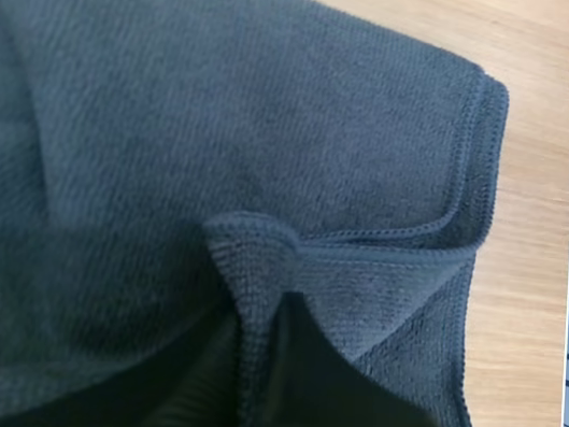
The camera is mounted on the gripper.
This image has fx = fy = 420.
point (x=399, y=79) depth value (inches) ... 6.4
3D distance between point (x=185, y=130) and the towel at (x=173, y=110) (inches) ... 0.3
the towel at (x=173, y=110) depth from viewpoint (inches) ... 5.5
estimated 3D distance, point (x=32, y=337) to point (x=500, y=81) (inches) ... 8.2
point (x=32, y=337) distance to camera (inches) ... 4.9
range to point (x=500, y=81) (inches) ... 7.4
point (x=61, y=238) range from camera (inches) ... 5.0
